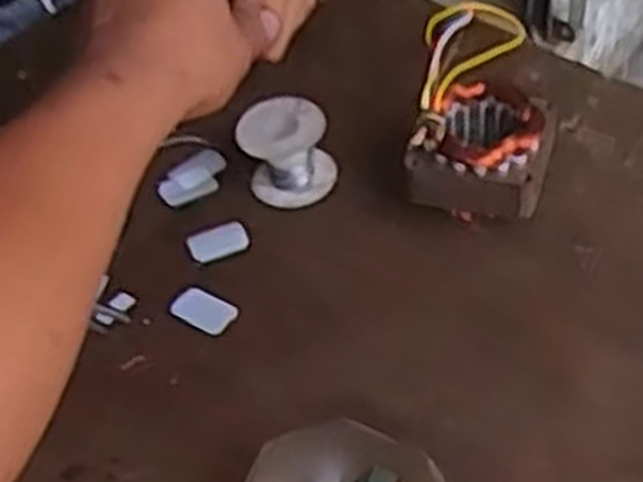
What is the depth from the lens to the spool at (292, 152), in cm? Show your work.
Opposite edges: (286, 94), (286, 210)
True size parallel to the image plane: about 6.8 cm
Size in pixels = 210 - 94 = 116 px
Focal length: about 1070 px
Depth = focal length * true size / size in pixels = 1070 * 6.8 / 116 = 62.7 cm
